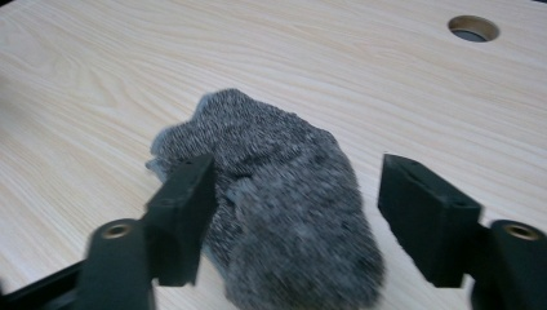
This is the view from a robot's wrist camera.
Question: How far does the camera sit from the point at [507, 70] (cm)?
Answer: 26

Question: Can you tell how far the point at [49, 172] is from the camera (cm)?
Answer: 22

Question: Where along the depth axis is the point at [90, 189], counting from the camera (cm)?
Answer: 21

